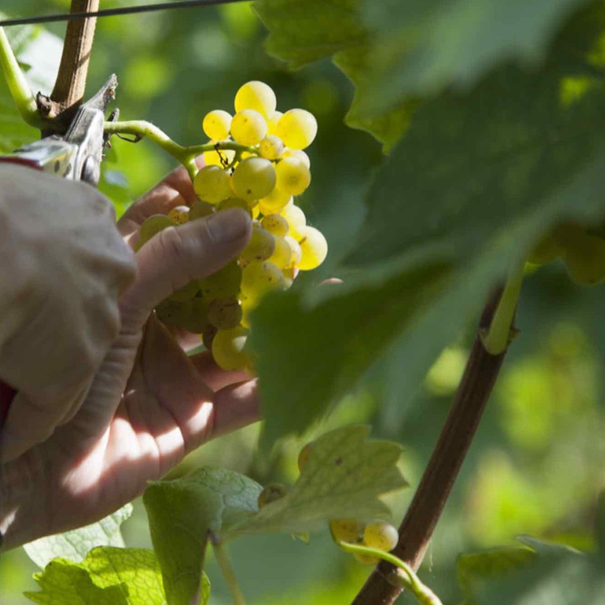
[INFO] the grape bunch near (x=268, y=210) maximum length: 4.5 in.
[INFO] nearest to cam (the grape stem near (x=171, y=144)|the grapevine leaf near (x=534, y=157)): The grapevine leaf.
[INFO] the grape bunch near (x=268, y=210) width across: 2.8 in.
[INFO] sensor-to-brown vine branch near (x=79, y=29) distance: 27.5 in.
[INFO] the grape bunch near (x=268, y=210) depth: 28.0 in.
